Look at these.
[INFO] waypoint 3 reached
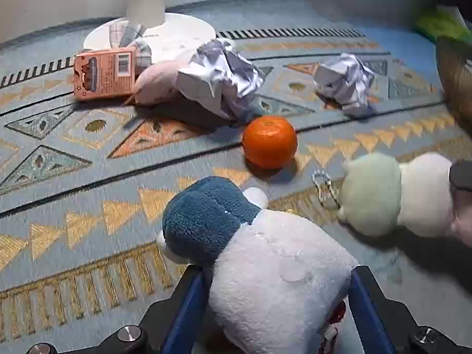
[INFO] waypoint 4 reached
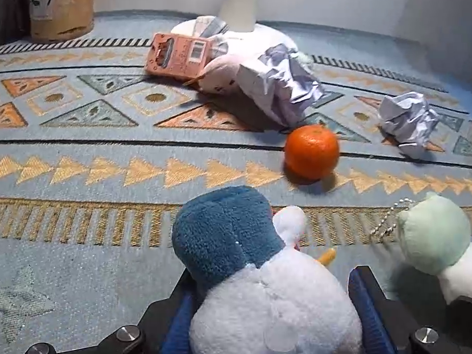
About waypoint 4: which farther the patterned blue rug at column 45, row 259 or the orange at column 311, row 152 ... The orange
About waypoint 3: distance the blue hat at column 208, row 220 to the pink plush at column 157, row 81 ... 15.7 centimetres
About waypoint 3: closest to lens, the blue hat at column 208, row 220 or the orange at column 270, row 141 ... The blue hat
